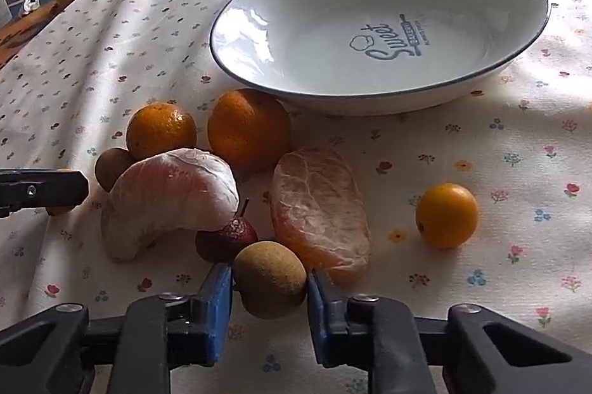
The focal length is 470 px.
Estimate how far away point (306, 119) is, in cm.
26.1
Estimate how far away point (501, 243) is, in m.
0.173
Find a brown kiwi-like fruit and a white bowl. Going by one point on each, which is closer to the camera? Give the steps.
Brown kiwi-like fruit: at (267, 272), depth ~ 13.5 cm
White bowl: at (391, 23), depth ~ 30.3 cm
Comparison: 13.5 < 30.3
Answer: brown kiwi-like fruit
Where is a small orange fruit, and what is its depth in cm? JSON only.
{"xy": [447, 209], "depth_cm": 17.0}
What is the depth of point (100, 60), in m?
0.376
